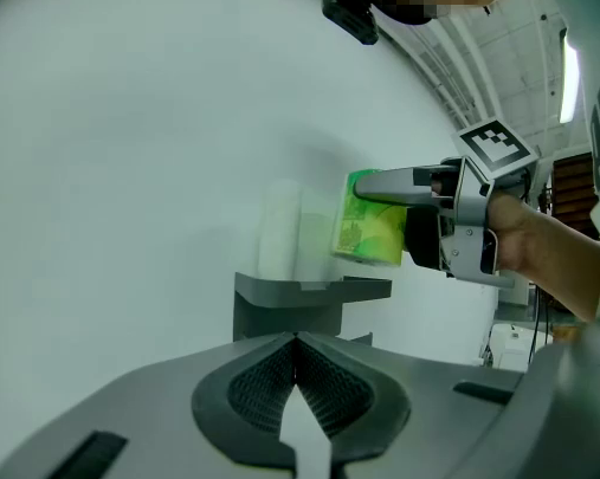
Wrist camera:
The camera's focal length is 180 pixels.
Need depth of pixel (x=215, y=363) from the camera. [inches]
About 2.5 inches
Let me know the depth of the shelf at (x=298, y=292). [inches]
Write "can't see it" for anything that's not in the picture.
About 5.3 inches
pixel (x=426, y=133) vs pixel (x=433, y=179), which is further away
Pixel (x=426, y=133)
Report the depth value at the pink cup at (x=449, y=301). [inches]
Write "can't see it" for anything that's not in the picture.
can't see it
